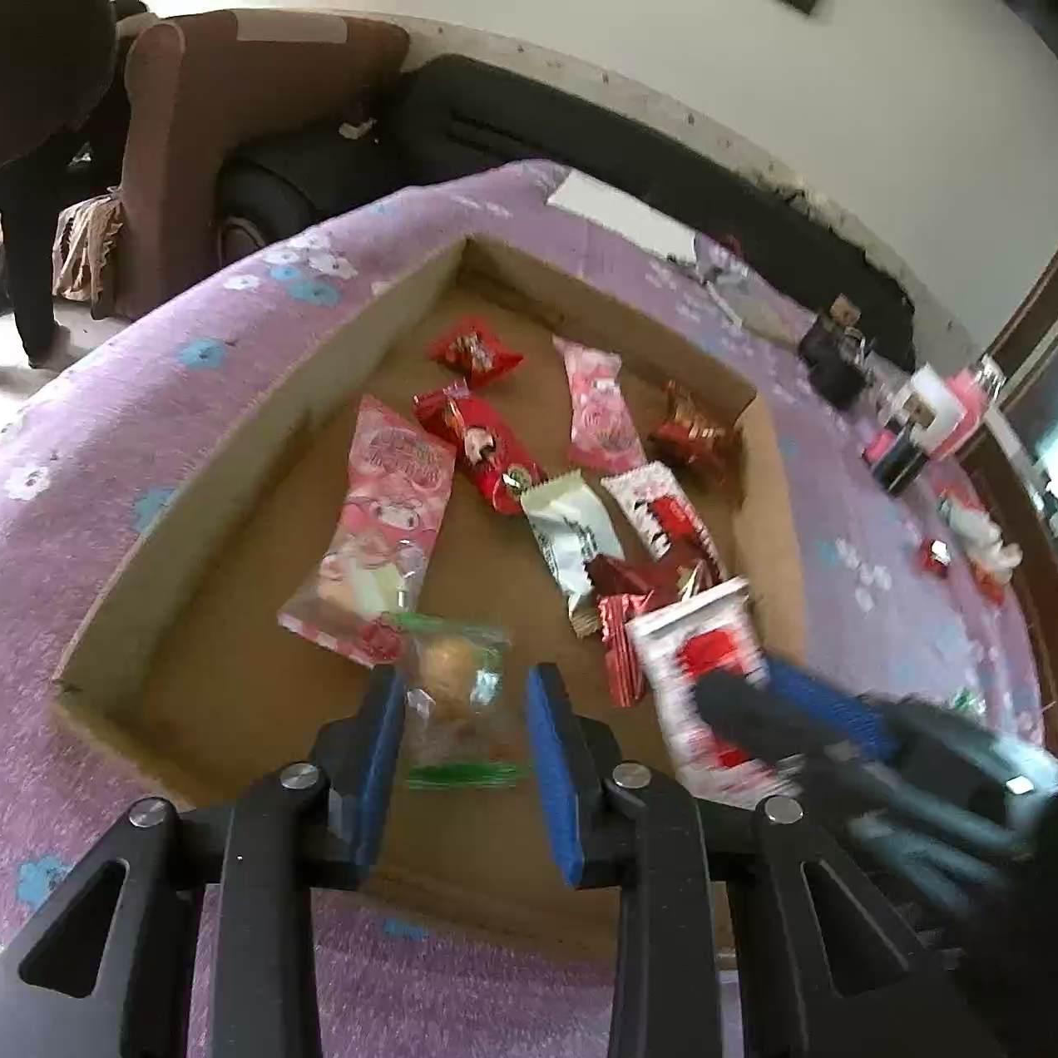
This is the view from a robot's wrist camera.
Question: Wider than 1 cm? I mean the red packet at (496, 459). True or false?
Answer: true

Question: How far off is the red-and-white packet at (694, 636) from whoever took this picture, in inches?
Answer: 5.4 in

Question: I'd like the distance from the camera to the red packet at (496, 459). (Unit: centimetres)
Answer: 18.4 cm

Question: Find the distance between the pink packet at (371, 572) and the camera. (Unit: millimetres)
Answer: 146 mm

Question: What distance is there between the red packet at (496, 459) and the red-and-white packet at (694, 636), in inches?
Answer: 3.7 in

